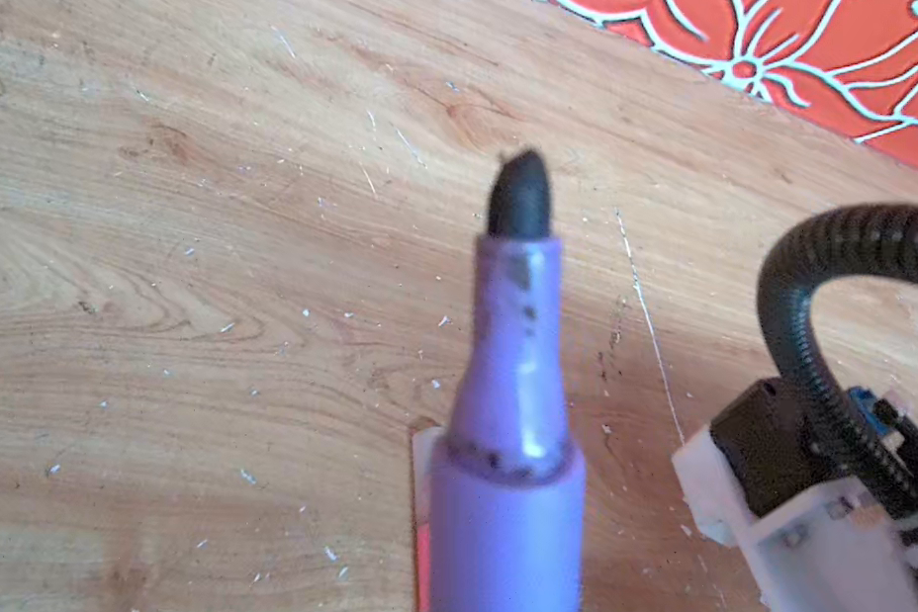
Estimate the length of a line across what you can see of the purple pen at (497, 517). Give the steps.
True size ≈ 1.5 cm
Edge pixels: (429, 514), (582, 522)
Size in the image = √((582 - 429)² + (522 - 514)²) = 153 px
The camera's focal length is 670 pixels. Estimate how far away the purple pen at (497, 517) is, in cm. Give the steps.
Distance = focal length × true size / size in the image = 670 × 1.5 / 153 = 6.6 cm
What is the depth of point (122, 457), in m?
0.230
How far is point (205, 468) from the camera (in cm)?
24.0
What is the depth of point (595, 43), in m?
0.518
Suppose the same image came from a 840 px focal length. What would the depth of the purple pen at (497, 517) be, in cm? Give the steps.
Distance = focal length × true size / size in the image = 840 × 1.5 / 153 = 8.2 cm
